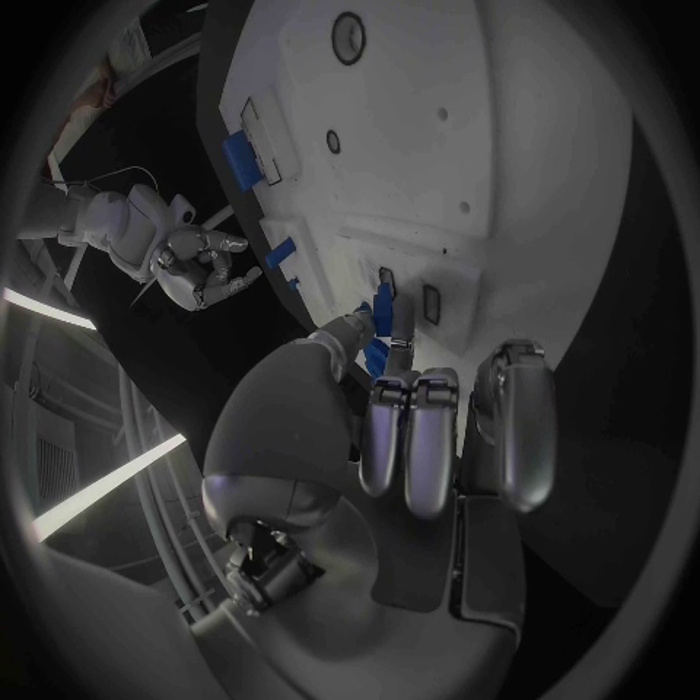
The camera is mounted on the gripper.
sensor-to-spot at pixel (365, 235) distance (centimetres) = 13.4
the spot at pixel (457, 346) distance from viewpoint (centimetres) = 11.7
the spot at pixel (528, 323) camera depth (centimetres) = 7.5
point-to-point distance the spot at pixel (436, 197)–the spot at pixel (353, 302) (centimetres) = 15.7
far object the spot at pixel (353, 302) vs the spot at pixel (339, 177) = spot at pixel (353, 302)
